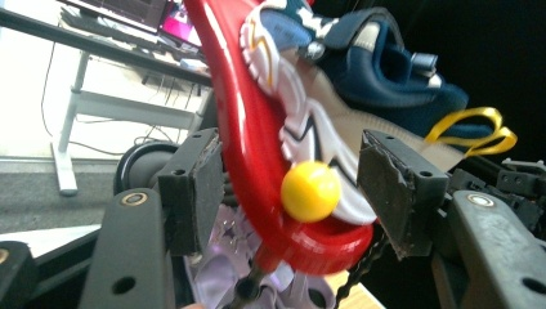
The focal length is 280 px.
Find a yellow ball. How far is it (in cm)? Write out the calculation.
Location: (312, 186)
Opposite edges: (310, 161), (310, 222)
Size in pixels = 222 - 161 = 61 px
Real size ≈ 3.2 cm
Distance from the camera = focal length × real size / size in pixels = 280 × 3.2 / 61 = 14.7 cm
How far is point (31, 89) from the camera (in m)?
1.516
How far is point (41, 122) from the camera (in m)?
1.574
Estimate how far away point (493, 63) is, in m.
1.161
